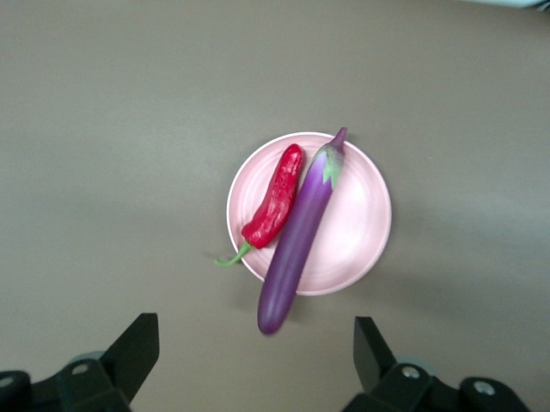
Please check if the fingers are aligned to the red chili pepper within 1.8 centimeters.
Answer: no
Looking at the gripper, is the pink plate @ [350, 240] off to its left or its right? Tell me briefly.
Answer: Right, I think.
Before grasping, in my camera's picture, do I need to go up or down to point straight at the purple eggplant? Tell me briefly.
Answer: Direction: up.
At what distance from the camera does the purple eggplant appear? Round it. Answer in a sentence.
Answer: Its depth is about 38 centimeters.
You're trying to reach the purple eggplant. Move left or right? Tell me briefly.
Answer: right
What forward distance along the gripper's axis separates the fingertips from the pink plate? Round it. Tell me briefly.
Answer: Approximately 25 centimeters.
